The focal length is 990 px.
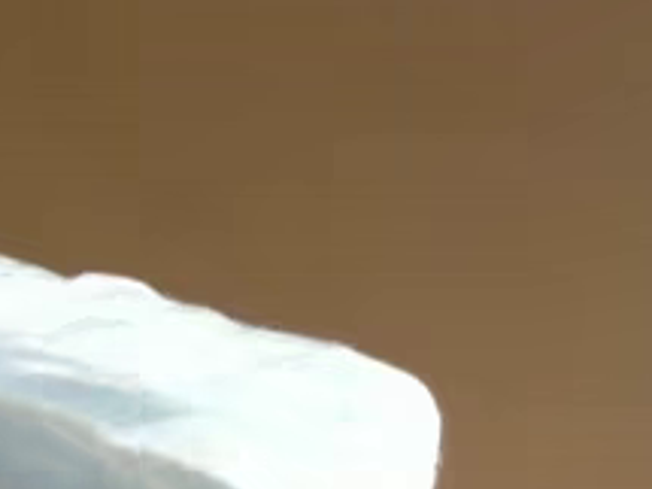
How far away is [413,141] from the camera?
1.039ft

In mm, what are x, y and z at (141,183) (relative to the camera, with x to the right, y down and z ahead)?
(-66, -22, 353)

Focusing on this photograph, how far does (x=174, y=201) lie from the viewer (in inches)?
14.17

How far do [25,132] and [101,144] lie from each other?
0.026m

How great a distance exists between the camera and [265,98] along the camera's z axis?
307 mm

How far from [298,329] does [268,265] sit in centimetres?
5.1

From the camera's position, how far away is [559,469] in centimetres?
52.9

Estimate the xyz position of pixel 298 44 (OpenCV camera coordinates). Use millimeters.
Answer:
(-8, -59, 285)

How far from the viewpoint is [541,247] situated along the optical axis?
36.1 centimetres

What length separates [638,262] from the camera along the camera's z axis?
36.3 cm

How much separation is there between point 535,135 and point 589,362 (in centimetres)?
15.7

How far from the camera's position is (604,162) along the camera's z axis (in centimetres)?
31.6

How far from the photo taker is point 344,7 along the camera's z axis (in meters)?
0.270

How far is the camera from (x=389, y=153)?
324 mm

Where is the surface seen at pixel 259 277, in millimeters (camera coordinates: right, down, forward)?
(-27, 13, 399)
